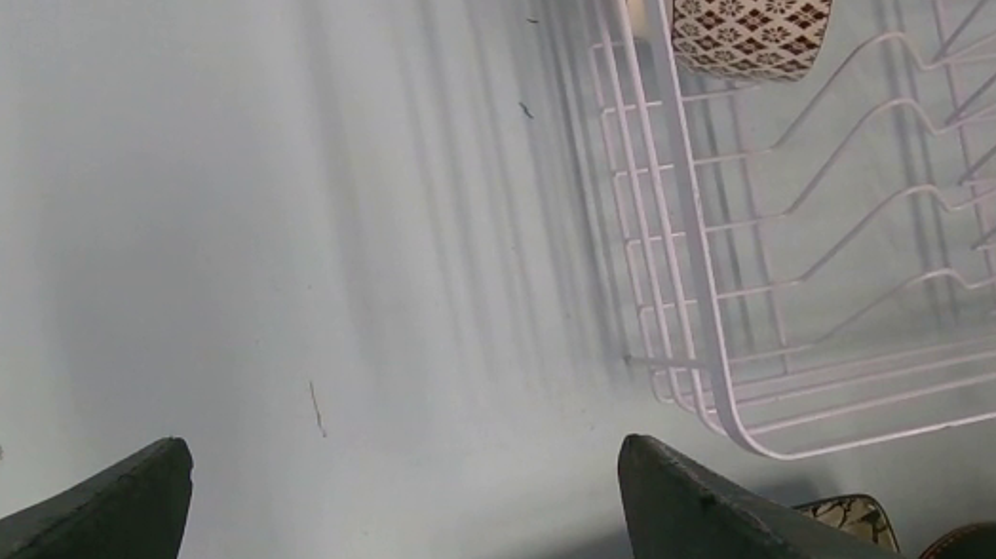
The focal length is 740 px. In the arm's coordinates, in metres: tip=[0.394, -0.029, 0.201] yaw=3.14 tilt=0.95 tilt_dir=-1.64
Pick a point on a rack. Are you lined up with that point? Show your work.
Rack: pixel (812, 242)
Where the gripper would land if lowered vertically: (371, 434)
Gap right in the picture ≈ 0.218 m
Gap up in the picture ≈ 0.092 m
Picture right, in the arm's axes = (cos(yaw), sin(yaw)) = (cos(3.14), sin(3.14)) = (-1.000, 0.002)
Picture up, in the arm's axes = (-sin(yaw), cos(yaw)) = (-0.002, -1.000)
Move = gap right × picture right + gap up × picture up = 0.218 × (-1.000, 0.002) + 0.092 × (-0.002, -1.000) = (-0.218, -0.092) m
Goal = tip + move = (0.394, -0.029) + (-0.218, -0.092) = (0.176, -0.121) m
Length of the move = √((-0.218)² + (-0.092)²) = 0.237 m
Lined up (within 0.02 m)? 0.237 ≥ 0.02, so no
